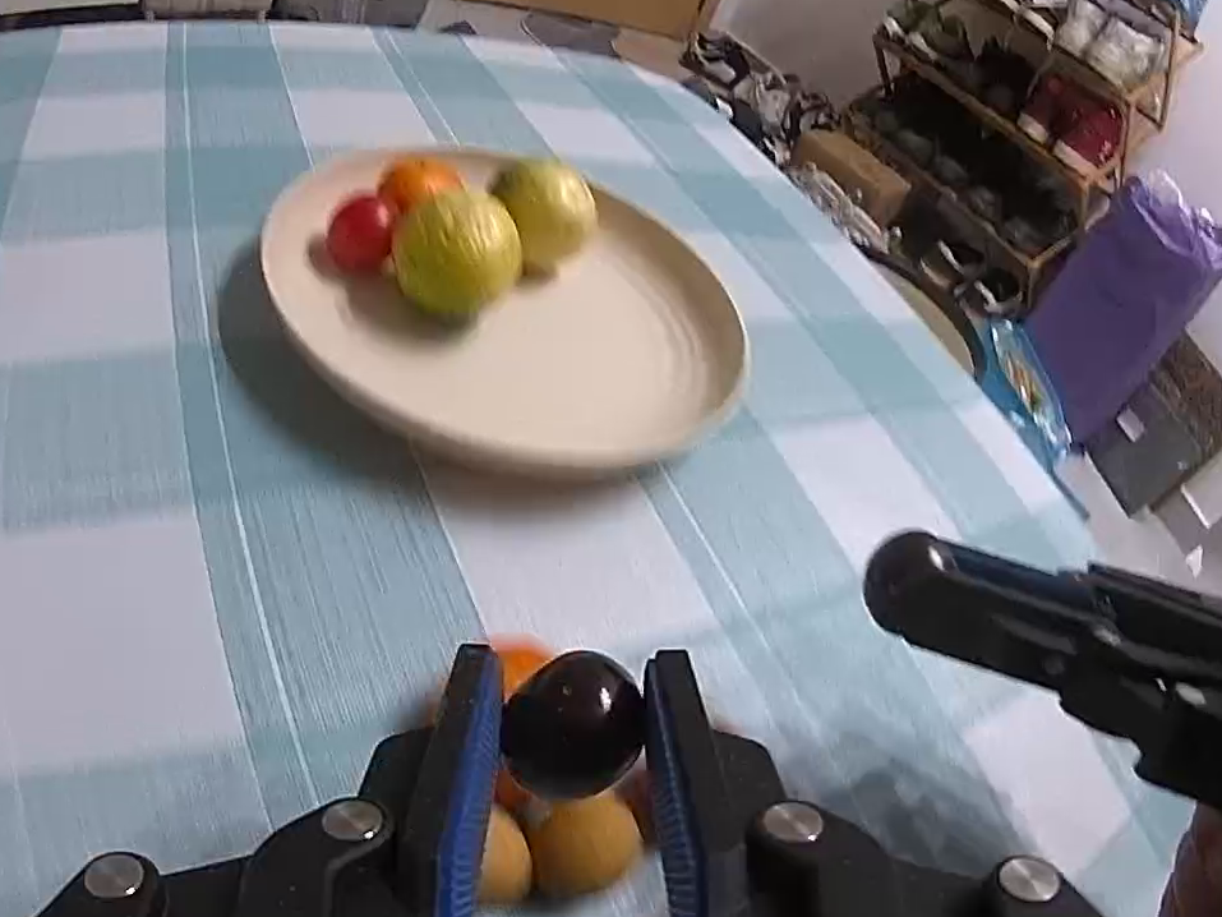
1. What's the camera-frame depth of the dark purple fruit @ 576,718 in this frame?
11.9 cm
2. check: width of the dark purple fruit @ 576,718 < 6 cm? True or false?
True
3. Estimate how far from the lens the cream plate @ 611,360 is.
32.0 cm
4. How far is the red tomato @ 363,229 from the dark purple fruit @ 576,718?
22.9 cm
